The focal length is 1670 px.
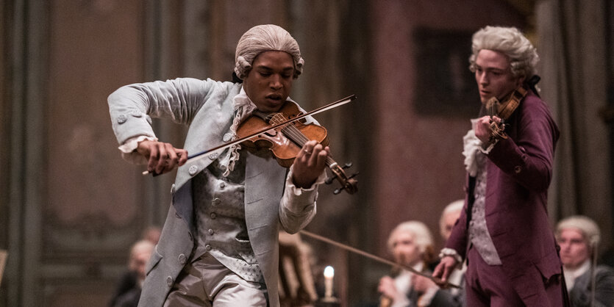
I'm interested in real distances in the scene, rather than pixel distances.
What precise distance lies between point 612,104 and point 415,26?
2.98m

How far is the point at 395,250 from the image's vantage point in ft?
35.4

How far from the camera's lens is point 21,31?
13594mm

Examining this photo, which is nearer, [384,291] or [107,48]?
[384,291]

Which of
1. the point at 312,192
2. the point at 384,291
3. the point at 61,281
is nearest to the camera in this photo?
the point at 312,192

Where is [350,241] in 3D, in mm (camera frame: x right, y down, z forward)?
(375, 759, 14437)

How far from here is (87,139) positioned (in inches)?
545

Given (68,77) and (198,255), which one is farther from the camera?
(68,77)

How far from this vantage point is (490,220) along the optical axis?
5.88 meters

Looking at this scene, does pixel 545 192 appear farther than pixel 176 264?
Yes

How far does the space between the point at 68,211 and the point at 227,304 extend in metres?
9.05

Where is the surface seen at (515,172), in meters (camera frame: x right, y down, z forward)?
(0.67, 0.06, 5.41)

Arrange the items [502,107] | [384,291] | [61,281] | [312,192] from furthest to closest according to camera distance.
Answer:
[61,281] → [384,291] → [502,107] → [312,192]

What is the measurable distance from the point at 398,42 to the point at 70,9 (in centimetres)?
302

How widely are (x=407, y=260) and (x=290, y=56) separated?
18.4 ft

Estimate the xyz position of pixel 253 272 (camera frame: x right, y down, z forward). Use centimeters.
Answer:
(-16, 36, 502)

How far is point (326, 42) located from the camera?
14.5 m

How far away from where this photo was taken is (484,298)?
6.04 meters

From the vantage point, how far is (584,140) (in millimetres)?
12648

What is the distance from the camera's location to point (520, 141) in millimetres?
5770

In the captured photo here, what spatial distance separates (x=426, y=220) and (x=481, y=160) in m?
8.78

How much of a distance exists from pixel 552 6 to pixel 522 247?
7536mm

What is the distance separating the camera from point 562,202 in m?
12.6
